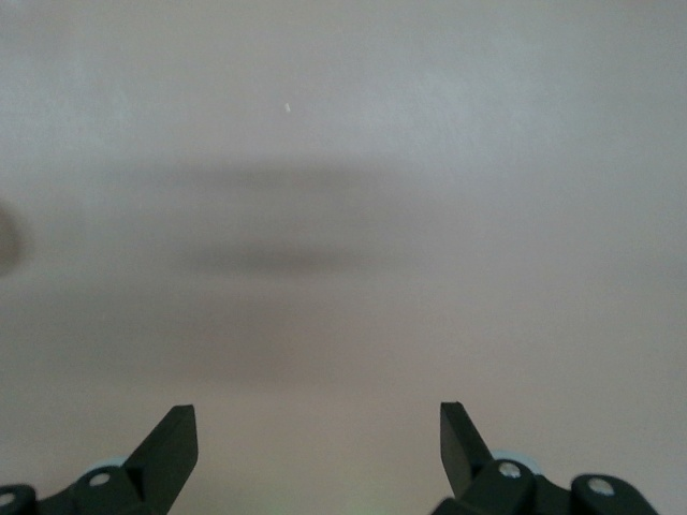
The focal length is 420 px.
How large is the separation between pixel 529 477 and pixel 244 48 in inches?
20.40

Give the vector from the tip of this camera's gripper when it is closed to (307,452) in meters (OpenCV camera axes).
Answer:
(-0.049, 0.237, 0.472)

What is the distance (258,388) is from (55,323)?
31.2cm

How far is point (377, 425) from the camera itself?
0.615 m

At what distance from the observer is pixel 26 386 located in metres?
0.635

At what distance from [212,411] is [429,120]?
0.516 metres

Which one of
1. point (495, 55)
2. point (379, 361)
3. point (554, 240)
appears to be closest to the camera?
point (495, 55)

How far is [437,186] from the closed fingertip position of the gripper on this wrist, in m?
0.403

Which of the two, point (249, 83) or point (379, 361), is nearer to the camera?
point (249, 83)

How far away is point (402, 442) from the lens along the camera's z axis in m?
0.621

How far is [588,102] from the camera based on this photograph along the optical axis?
1.573 ft

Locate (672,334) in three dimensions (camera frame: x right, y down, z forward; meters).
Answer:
(0.435, 0.100, 0.549)

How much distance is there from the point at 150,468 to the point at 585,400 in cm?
62.9

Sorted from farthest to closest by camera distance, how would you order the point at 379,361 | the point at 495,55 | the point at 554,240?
the point at 379,361 > the point at 554,240 > the point at 495,55

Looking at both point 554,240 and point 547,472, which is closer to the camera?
point 554,240

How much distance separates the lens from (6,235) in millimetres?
570

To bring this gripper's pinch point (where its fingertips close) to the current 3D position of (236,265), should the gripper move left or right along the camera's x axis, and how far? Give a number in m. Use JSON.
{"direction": "left", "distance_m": 0.137}

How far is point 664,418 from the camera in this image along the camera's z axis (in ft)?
1.914

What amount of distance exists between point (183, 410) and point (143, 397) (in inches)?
22.41

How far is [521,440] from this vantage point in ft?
1.993

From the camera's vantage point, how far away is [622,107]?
0.479 meters

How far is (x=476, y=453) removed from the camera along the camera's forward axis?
0.114 meters

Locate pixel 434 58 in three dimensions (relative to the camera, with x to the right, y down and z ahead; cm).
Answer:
(10.2, -23.2, 47.8)

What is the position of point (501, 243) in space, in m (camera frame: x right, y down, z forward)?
(0.199, -0.021, 0.532)

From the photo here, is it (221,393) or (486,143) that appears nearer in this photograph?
(486,143)

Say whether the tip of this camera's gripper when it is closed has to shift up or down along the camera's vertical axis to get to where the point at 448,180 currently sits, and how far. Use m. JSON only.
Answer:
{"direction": "up", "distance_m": 0.157}

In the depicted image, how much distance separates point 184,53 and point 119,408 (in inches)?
20.52
